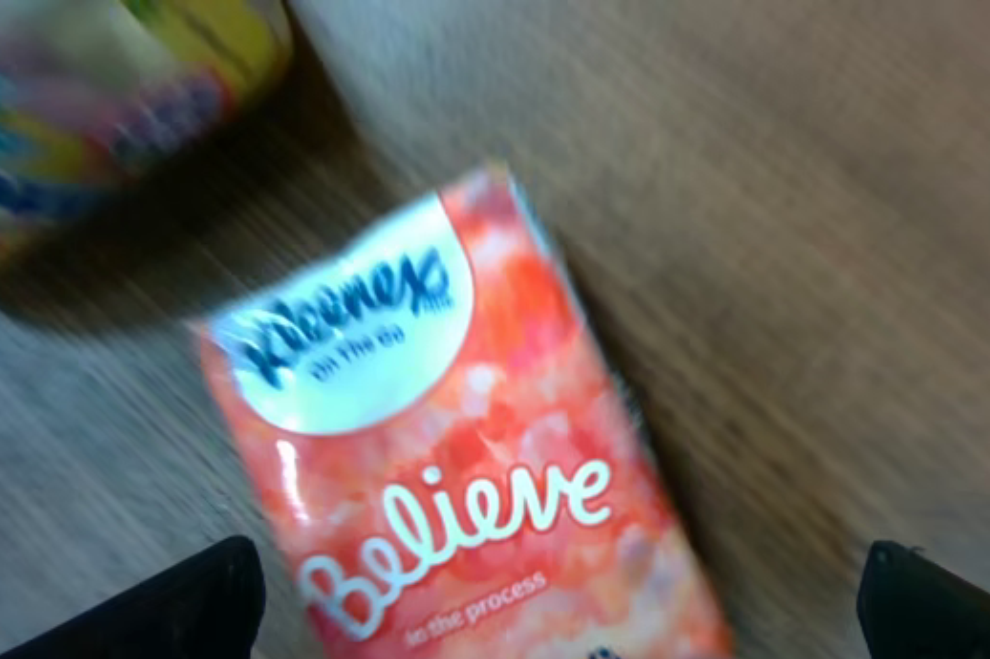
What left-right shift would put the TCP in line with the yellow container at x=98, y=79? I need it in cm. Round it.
left 6 cm
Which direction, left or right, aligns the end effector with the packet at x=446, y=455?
left
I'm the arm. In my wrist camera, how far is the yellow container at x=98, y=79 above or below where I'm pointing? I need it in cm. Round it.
up 7 cm
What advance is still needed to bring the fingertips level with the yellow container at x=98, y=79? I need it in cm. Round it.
roughly 2 cm
